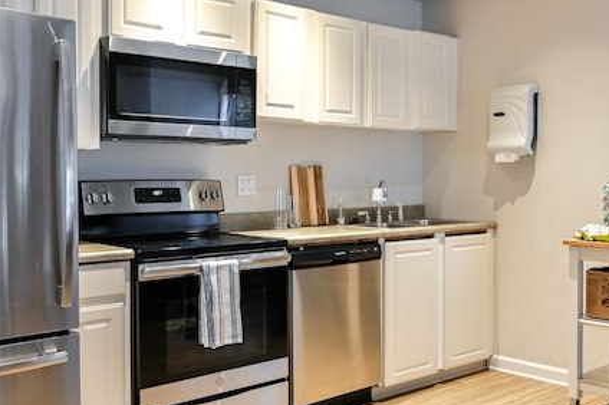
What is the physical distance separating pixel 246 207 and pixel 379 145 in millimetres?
1139

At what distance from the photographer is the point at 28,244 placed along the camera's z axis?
2247 millimetres

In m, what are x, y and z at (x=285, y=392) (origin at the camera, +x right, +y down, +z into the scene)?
(-0.09, 0.87, 3.36)

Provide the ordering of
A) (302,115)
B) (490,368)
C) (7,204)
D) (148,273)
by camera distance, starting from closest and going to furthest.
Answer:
(7,204) < (148,273) < (302,115) < (490,368)

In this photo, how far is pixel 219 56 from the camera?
3303 mm

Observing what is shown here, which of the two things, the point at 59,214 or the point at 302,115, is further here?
the point at 302,115

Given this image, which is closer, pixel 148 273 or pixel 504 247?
pixel 148 273

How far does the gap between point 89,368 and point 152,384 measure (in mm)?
271

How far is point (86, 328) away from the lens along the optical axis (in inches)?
108

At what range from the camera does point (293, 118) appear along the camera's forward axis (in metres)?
3.77

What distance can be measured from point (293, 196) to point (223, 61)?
1.03 metres

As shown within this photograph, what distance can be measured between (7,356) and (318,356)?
1.65 meters

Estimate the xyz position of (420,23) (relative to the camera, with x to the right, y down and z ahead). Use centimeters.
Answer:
(77, -119, 486)

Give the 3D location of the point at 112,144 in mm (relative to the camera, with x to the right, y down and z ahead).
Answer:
(-885, -269, 3366)

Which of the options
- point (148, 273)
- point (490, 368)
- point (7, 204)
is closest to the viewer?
point (7, 204)

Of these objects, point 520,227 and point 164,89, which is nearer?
point 164,89

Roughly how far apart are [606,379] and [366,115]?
1839 millimetres

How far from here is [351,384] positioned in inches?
145

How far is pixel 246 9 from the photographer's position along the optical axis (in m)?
3.50

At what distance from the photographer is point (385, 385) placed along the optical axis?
12.7ft

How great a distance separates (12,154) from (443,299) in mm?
2659

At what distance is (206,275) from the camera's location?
2982mm

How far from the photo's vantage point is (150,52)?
10.1 feet
